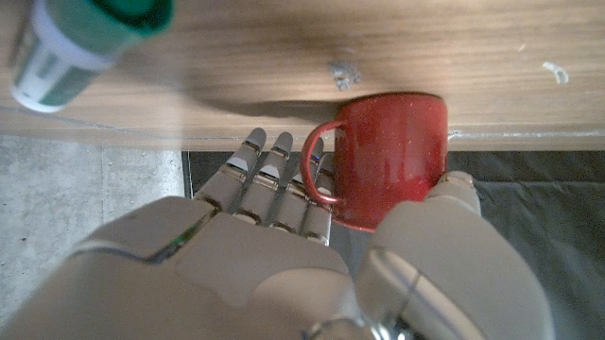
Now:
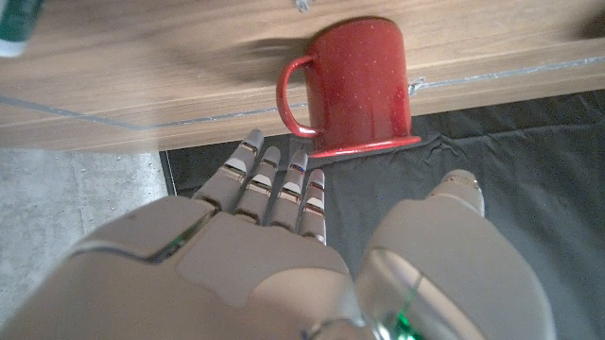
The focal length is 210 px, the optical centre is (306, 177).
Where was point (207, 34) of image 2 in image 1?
[242, 93]
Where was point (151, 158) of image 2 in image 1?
[173, 155]
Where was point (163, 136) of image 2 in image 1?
[186, 144]
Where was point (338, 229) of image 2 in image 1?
[346, 255]
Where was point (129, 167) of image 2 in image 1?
[152, 163]
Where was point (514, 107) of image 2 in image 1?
[553, 156]
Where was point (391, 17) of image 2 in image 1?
[437, 94]
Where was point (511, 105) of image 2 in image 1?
[550, 154]
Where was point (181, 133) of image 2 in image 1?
[204, 144]
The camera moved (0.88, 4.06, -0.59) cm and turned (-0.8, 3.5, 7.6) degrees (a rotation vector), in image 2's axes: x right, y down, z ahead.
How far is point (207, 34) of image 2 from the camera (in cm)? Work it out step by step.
In image 1: (242, 93)
Lens distortion: small, but non-square pixels can throw off triangulation
Depth by eye ≈ 13.6 cm
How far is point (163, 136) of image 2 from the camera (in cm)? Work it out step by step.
In image 1: (186, 144)
Lens distortion: small
Without the rotation = (186, 144) rotated by (0.8, -3.5, -7.6) degrees = (164, 157)
Parallax in y = 157 - 136 = 21 px
Pixels from centre = 157 - 177 = -20 px
Depth = (focal length × move down - pixels from centre × move ahead) / parallax = (210 × 4.06 - (-20) × (-0.59)) / 21 = (852.6 - 11.8) / 21 = 840.8 / 21 = 40.0 cm
